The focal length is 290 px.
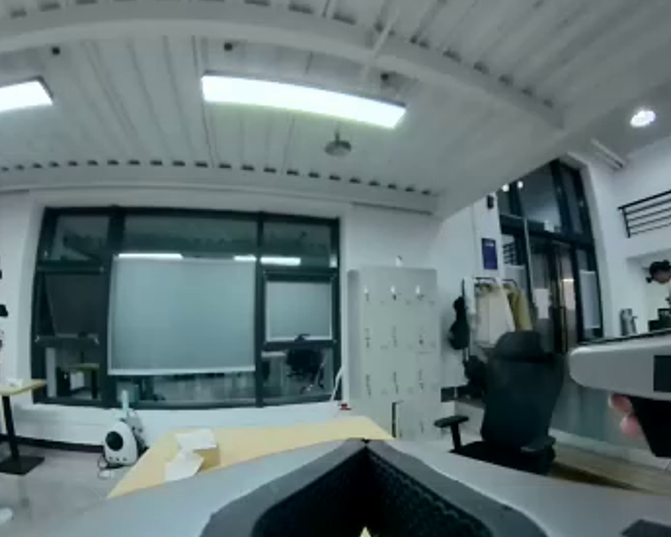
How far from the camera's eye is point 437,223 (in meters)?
3.659

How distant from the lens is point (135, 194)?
273.1 centimetres

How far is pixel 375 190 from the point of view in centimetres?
339.0

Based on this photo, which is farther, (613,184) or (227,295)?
(613,184)

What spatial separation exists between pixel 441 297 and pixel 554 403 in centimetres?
230.8

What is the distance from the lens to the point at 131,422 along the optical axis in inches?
87.34

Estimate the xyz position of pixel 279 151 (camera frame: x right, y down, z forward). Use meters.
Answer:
(-0.531, -1.111, 2.717)

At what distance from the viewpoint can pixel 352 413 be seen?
2498 mm

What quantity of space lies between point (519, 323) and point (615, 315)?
3.885 m

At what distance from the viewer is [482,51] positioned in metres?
1.501

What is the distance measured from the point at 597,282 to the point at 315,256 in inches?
241.05

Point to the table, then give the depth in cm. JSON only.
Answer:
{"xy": [246, 444], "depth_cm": 103.2}

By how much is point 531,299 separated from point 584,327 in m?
1.839

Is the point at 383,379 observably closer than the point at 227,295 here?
Yes

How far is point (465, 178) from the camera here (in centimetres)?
304.0

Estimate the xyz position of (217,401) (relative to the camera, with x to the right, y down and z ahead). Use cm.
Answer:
(-128.4, 139.4, 286.6)

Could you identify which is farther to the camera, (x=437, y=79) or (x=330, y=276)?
(x=330, y=276)

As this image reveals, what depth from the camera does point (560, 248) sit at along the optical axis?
15.778ft
